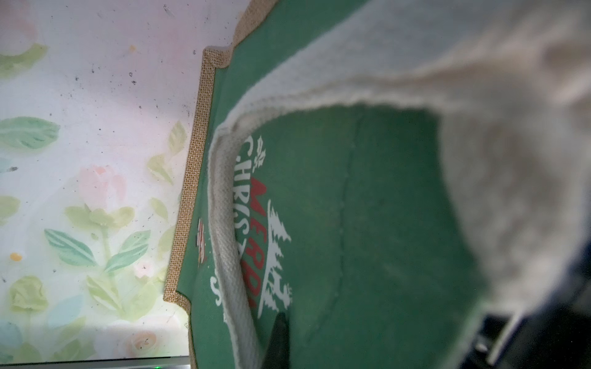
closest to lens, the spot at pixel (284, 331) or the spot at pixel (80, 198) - The spot at pixel (284, 331)
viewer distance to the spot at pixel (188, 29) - 19 cm
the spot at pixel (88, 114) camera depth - 18 cm
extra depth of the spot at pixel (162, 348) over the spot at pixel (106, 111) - 6 cm
